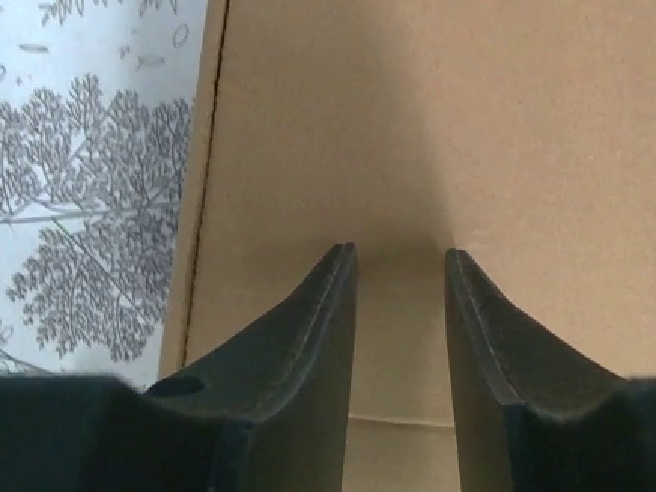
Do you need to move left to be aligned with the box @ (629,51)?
no
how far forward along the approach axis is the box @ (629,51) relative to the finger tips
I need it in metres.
0.053 meters
